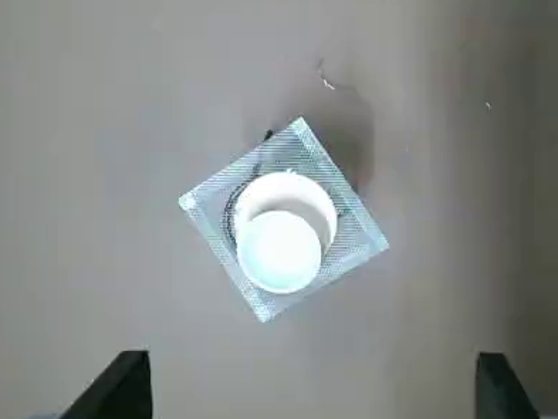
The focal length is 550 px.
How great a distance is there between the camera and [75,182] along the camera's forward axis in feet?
2.018

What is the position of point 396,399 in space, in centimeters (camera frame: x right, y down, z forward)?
(13.3, 21.4, 61.7)

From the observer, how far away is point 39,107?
0.602m

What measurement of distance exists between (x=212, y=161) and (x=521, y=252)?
33.8cm

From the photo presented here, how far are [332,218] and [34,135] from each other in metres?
0.354

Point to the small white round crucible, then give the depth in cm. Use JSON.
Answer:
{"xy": [280, 239], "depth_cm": 43.2}

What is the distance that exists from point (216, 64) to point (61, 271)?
0.948ft

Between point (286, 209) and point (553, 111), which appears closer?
point (286, 209)

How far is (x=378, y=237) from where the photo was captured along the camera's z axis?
44.1 cm

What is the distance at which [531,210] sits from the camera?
0.543m

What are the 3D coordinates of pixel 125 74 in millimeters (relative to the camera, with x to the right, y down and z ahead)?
(-155, -139, 579)

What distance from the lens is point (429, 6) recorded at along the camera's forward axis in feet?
1.684

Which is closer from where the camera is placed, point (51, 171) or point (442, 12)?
point (442, 12)

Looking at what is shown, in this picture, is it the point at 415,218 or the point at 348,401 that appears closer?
the point at 415,218

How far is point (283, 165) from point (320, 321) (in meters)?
0.235

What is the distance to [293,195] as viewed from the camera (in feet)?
1.444

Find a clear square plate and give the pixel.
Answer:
(355, 242)

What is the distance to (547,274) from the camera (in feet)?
1.825

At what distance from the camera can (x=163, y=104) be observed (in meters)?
0.579
